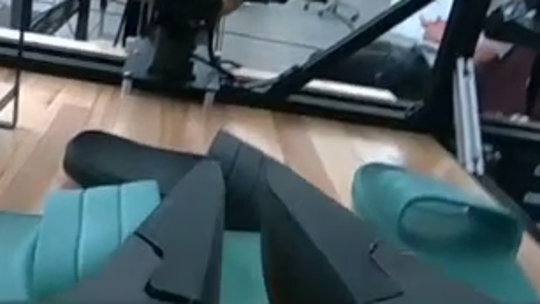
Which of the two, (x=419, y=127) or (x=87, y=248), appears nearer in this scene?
(x=87, y=248)

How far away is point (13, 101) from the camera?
0.546 metres

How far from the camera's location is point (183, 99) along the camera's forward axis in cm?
73.4

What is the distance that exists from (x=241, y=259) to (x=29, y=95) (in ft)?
1.253

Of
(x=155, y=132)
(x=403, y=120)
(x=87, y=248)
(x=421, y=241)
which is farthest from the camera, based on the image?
(x=403, y=120)

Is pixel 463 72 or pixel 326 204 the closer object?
pixel 326 204

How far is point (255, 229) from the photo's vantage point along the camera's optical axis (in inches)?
17.27

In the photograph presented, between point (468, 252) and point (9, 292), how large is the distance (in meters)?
0.341

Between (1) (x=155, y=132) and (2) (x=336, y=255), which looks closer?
(2) (x=336, y=255)

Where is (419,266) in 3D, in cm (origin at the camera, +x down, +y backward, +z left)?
(1.3, -7.2, -1.7)

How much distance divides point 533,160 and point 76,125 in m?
0.619

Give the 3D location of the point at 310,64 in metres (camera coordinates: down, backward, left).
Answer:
(-0.117, -0.754, -0.051)

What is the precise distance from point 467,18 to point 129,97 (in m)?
0.437

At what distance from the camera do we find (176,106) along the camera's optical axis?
2.329 ft

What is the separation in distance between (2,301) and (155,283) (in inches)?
11.58

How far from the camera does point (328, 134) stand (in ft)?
2.407

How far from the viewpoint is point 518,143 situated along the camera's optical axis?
82.9 centimetres

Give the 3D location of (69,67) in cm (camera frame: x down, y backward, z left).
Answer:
(-10.9, -70.9, 26.1)

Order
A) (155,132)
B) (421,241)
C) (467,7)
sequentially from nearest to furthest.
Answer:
(421,241), (155,132), (467,7)

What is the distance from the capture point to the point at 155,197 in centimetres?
35.8

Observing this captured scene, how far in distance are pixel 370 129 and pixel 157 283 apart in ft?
2.439

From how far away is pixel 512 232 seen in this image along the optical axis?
18.89 inches

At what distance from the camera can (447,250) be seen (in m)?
0.475
